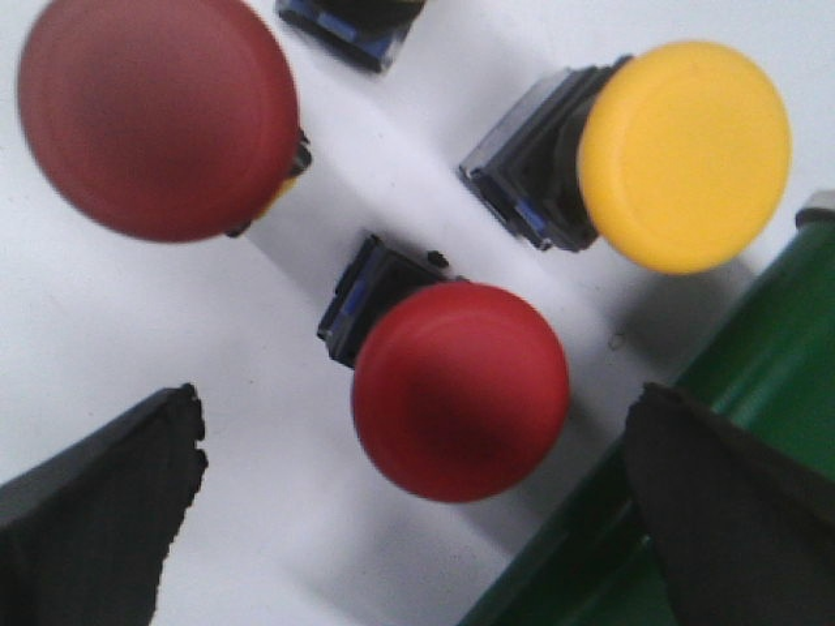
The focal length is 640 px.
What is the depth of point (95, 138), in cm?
9.0
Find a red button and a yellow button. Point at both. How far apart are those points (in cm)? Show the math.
Red button: at (462, 372), depth ≈ 10.6 cm
Yellow button: at (683, 159), depth ≈ 10.8 cm
Difference across the image ≈ 5.1 cm
Depth difference = 10.8 − 10.6 = 0.2 cm
Distance = √(difference across the image² + depth difference²) = √(5.1² + 0.2²) = 5.1 cm
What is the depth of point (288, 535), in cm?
18.6
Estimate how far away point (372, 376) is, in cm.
10.4
